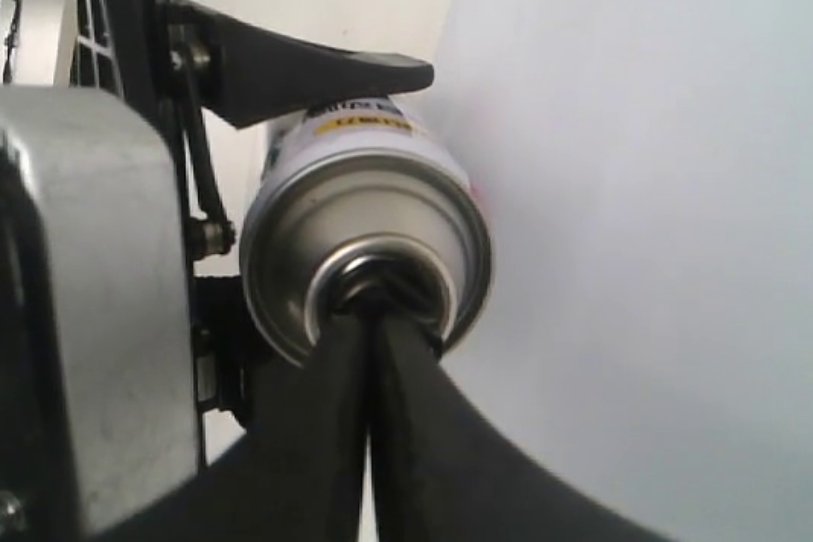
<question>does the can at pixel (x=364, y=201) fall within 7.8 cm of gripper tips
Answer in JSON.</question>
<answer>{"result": true}</answer>
